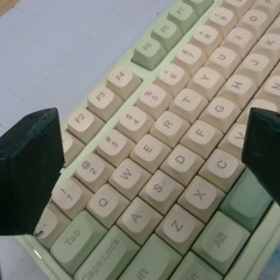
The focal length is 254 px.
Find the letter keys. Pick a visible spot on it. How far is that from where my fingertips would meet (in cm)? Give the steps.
Where the fingertips would meet: at (151, 129), depth ≈ 10.8 cm
Letter keys: at (167, 125), depth ≈ 14.6 cm
Forward = object depth - fingertip depth = 14.6 - 10.8 = 3.8 cm
Right of the fingertips ≈ 1.1 cm
Down from the fingertips ≈ -0.4 cm
Total distance = √(forward² + right² + down²) = √(3.8² + 1.1² + (-0.4)²) = 4.0 cm
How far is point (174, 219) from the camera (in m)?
0.122
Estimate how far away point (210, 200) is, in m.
0.121
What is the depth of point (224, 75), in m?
0.155
